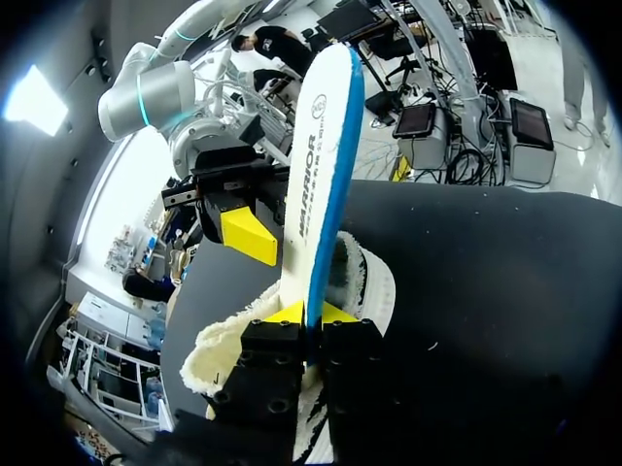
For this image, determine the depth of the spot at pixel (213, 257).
Roughly 42.8 centimeters
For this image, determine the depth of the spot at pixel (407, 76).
Roughly 151.8 centimeters
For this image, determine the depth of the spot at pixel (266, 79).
Roughly 184.2 centimeters
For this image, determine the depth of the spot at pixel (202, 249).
Roughly 51.5 centimeters
